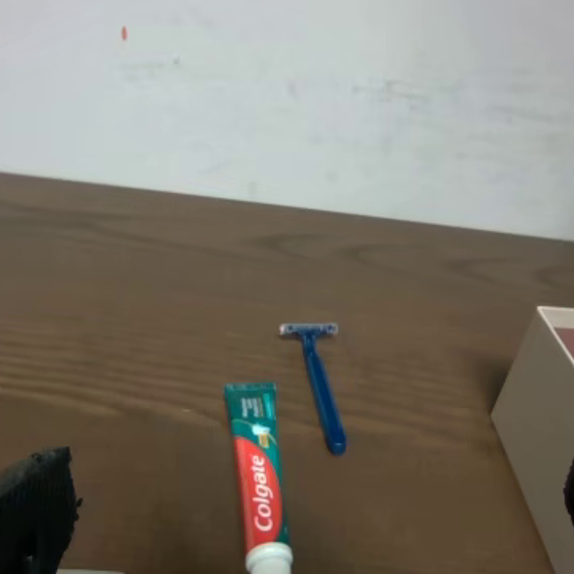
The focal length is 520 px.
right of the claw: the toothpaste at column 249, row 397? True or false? False.
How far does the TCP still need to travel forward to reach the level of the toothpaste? 19.1cm.
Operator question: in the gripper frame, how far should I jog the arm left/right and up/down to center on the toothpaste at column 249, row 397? Left 3.9cm, down 13.3cm.
